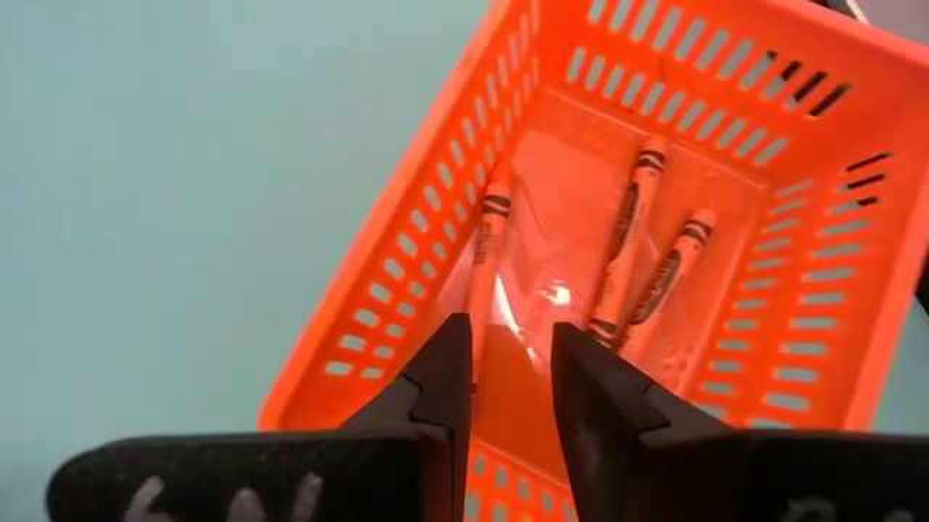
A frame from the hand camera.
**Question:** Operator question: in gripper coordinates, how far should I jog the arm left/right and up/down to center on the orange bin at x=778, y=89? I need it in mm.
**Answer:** right 82 / up 56

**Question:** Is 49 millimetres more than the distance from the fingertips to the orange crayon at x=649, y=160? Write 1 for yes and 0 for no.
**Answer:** 0

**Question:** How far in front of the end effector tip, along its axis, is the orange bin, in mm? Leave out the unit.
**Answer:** 52

